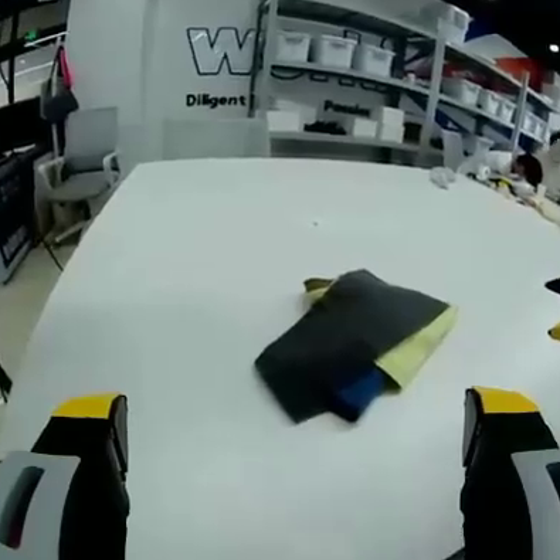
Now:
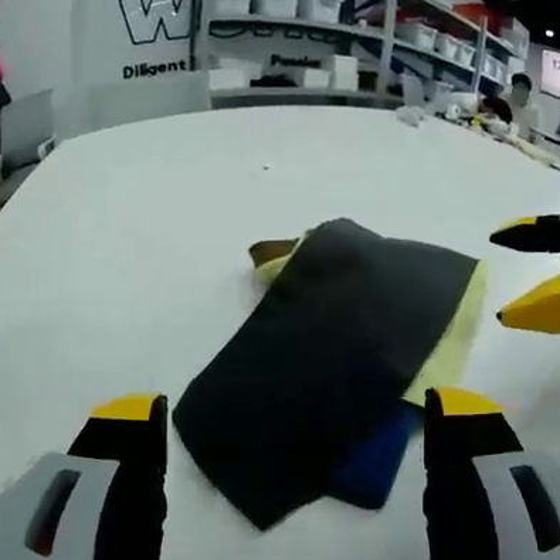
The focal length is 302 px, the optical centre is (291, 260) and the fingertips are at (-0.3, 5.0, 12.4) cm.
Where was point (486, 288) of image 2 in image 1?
[454, 323]
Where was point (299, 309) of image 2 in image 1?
[329, 316]
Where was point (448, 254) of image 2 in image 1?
[424, 299]
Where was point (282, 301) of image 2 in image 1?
[321, 311]
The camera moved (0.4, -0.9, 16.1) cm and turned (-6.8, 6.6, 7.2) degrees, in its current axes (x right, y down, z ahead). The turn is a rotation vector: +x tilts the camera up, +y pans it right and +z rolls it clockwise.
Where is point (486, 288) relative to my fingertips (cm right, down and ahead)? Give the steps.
Match in image 1: (454, 323)
Lens distortion: large, but it has little effect on this depth
Corrected for the turn = (454, 323) rotated by (6.8, -6.6, -7.2) degrees = (414, 267)
Parallax in x = 414 - 486 = -72 px
Pixels from centre = 414 - 291 = 123 px
Depth = (focal length × move right - pixels from centre × move ahead) / parallax = (302 × 0.4 - 123 × 16.1) / (-72) = (120.8 - 1980.3) / (-72) = -1859.5 / (-72) = 25.8 cm
Right of the camera ≈ 19.8 cm
Down from the camera ≈ 2.9 cm
Offset = (right, down, depth) - fingertips = (19.8, 2.9, 25.8) - (-0.3, 5.0, 12.4) = (20.1, -2.1, 13.4) cm
Would closing now pinch that exact spot? no
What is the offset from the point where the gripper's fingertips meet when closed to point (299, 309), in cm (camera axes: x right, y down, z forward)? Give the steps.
Match in image 1: (329, 316)
Lens distortion: small
Corrected for the turn = (329, 316) rotated by (6.8, -6.6, -7.2) degrees = (298, 276)
Parallax in y = 276 - 309 = -33 px
Pixels from centre = 276 - 260 = 16 px
Depth = (focal length × move down - pixels from centre × move ahead) / parallax = (302 × (-0.9) - 16 × 16.1) / (-33) = (-271.8 - 257.6) / (-33) = -529.4 / (-33) = 16.0 cm
Right of the camera = (x - centre x) × depth / focal length = (299 - 291) × 16.0 / 302 = 0.4 cm
Down from the camera = (y - centre y) × depth / focal length = (309 - 260) × 16.0 / 302 = 2.6 cm
Offset = (right, down, depth) - fingertips = (0.4, 2.6, 16.0) - (-0.3, 5.0, 12.4) = (0.7, -2.4, 3.6) cm
Would closing now pinch that exact spot? no
